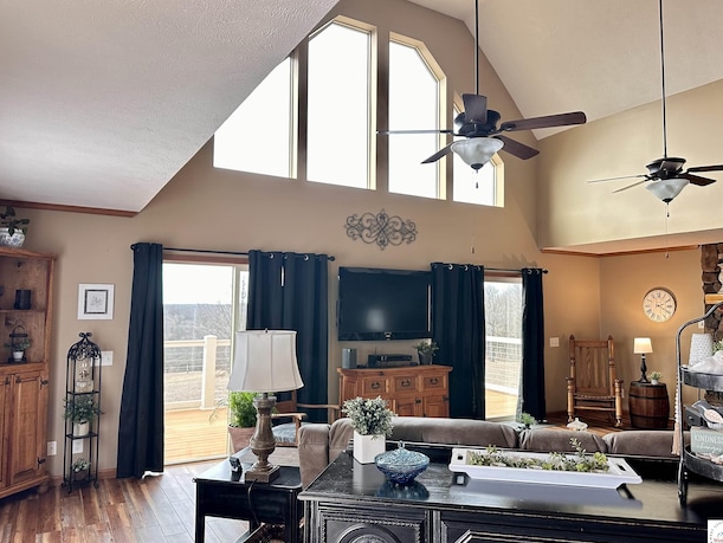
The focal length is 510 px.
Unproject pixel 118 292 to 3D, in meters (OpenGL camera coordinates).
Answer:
(-2.30, -0.20, -4.84)

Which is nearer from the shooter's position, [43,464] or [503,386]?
[43,464]

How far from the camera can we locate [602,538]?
1548 millimetres

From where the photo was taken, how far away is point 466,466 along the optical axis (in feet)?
6.48

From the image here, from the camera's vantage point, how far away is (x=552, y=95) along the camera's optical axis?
6.74 m

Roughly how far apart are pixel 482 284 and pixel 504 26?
3.39 metres

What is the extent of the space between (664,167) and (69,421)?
208 inches

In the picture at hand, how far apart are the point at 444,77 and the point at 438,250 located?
2.37 m

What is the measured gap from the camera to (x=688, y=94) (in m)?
5.43

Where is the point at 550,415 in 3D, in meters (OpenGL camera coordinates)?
(2.73, -2.08, -7.30)

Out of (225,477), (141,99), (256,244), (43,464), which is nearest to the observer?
(141,99)

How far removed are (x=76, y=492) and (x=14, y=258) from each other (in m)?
2.06

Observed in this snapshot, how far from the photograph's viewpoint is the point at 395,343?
626cm

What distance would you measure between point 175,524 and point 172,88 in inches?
122

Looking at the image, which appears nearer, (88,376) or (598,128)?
(88,376)

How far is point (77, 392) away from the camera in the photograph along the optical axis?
4.51 meters

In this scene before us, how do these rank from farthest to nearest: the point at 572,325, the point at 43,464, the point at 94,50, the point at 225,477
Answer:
the point at 572,325 → the point at 43,464 → the point at 225,477 → the point at 94,50

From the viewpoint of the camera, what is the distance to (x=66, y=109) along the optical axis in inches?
90.8

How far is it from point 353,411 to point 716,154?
5038 mm

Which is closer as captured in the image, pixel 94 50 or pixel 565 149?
pixel 94 50

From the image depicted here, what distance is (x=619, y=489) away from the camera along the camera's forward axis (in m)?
1.80

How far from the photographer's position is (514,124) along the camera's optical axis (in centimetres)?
289

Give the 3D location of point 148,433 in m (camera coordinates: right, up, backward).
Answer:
(-1.99, -1.52, -4.78)
